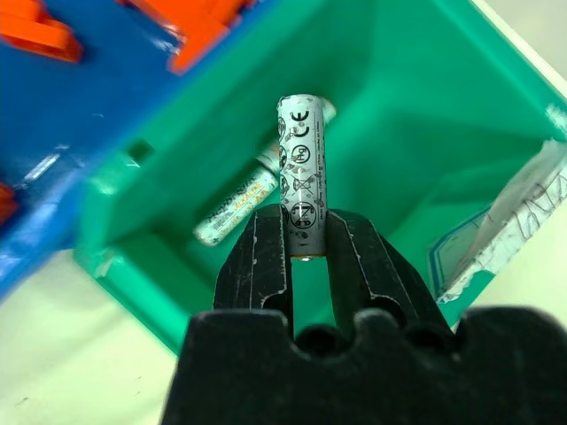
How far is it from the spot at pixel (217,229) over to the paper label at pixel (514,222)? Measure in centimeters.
12.7 cm
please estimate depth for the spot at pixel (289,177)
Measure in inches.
4.3 in
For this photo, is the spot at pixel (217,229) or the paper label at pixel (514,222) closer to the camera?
the paper label at pixel (514,222)
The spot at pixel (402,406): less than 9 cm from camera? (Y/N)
Y
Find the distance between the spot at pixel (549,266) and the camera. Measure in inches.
8.3 in
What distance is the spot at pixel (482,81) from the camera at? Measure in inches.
4.9 in
